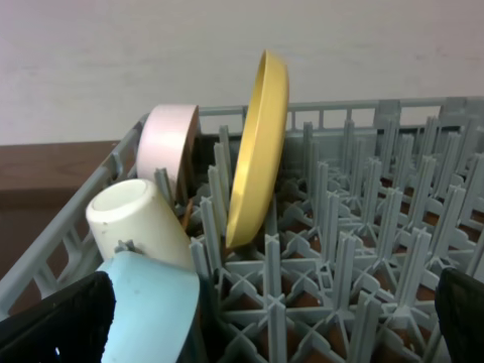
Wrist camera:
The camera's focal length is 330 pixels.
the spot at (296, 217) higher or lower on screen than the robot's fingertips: higher
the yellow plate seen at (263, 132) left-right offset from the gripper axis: 0.4 cm left
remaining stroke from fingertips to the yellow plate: 14.4 cm
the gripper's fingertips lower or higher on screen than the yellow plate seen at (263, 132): lower
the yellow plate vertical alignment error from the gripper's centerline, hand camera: 0.8 cm up
